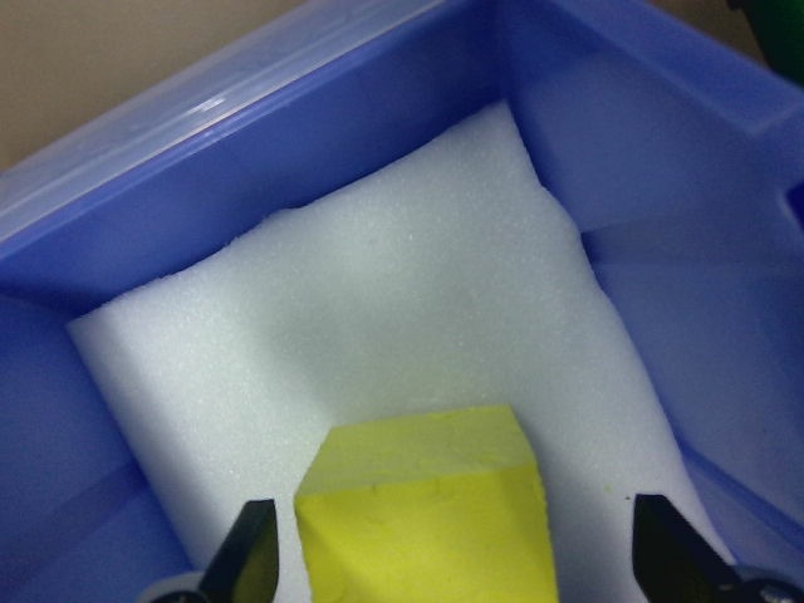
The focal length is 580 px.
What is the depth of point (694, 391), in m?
0.16
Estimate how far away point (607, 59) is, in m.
0.12
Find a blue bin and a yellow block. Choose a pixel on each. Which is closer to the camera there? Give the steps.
Blue bin: pixel (666, 141), depth: about 11.1 cm
Yellow block: pixel (422, 509), depth: about 14.1 cm
Compare the depths: 11.1 < 14.1
Closer: blue bin
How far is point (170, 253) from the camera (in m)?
0.20
